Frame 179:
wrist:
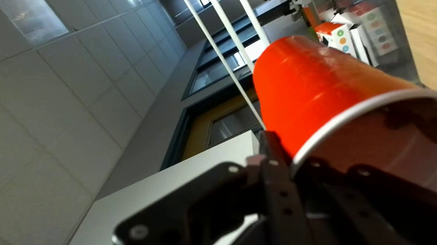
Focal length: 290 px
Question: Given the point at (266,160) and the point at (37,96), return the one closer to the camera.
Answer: point at (266,160)

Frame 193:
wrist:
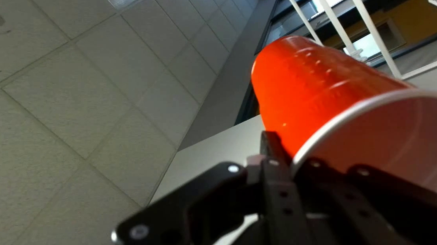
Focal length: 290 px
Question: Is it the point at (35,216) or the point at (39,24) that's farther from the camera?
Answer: point at (39,24)

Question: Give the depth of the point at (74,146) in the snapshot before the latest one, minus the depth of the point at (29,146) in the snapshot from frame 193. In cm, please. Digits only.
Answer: 88.5

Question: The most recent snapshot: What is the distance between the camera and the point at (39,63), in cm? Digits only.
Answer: 182.2

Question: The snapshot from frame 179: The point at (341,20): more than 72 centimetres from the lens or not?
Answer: Yes.

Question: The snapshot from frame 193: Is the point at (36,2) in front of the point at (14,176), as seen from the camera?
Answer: No.

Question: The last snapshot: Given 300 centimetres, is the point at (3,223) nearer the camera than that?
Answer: Yes.

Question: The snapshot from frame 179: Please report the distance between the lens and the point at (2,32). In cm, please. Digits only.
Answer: 224.3

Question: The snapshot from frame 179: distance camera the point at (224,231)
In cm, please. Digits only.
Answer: 11.9

